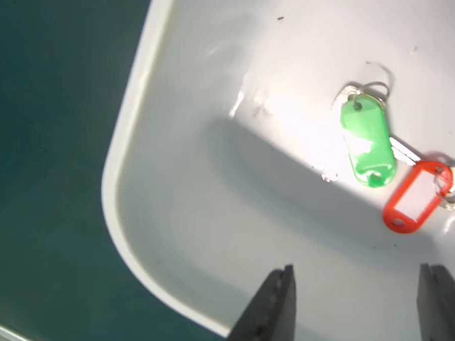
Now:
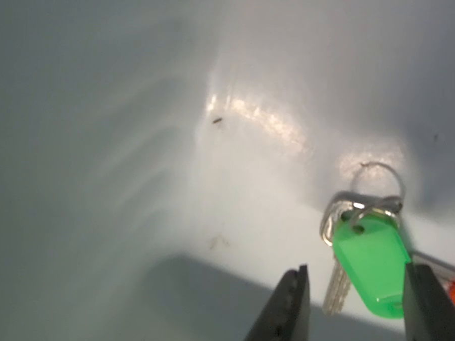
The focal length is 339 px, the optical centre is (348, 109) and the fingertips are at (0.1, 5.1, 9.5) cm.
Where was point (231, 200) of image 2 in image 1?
[275, 80]
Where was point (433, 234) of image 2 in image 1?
[406, 121]
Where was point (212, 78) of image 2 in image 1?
out of view
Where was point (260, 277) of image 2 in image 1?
[284, 144]
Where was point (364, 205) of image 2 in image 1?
[363, 92]
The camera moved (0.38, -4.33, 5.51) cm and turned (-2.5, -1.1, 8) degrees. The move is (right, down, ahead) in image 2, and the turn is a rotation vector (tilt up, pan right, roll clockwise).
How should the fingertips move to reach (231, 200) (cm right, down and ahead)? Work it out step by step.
Match in image 1: (275, 80)
Lens distortion: small
Without the rotation = (275, 80) rotated by (2.5, 1.1, -8) degrees = (277, 75)
Shift in y = 75 − 200 = -125 px
Pixels from centre = 75 − 109 = -34 px
Depth = (focal length × move down − pixels from centre × move ahead) ÷ shift = (339 × (-4.33) − (-34) × 5.51) ÷ (-125) = (-1467.87 − (-187.34)) ÷ (-125) = -1280.53 ÷ (-125) = 10.2 cm
Right of the camera = (x − centre x) × depth ÷ focal length = (231 − 348) × 10.2 ÷ 339 = -3.5 cm
Down from the camera = (y − centre y) × depth ÷ focal length = (200 − 109) × 10.2 ÷ 339 = 2.7 cm
From the fingertips = (right, down, depth) − fingertips = (-3.5, 2.7, 10.2) − (0.1, 5.1, 9.5) = (-3.6, -2.4, 0.7) cm
Is that point where the fingertips would close? no
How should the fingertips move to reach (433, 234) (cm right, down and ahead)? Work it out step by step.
Match in image 1: (406, 121)
Lens distortion: small
Without the rotation = (406, 121) rotated by (2.5, 1.1, -8) degrees = (413, 98)
Shift in y = 98 − 234 = -136 px
Pixels from centre = 98 − 109 = -11 px
Depth = (focal length × move down − pixels from centre × move ahead) ÷ shift = (339 × (-4.33) − (-11) × 5.51) ÷ (-136) = (-1467.87 − (-60.61)) ÷ (-136) = -1407.26 ÷ (-136) = 10.3 cm
Right of the camera ≈ 2.6 cm
Down from the camera ≈ 3.6 cm
From the fingertips = (right, down, depth) − fingertips = (2.6, 3.6, 10.3) − (0.1, 5.1, 9.5) = (2.5, -1.5, 0.8) cm
Is that point where the fingertips would close? maybe
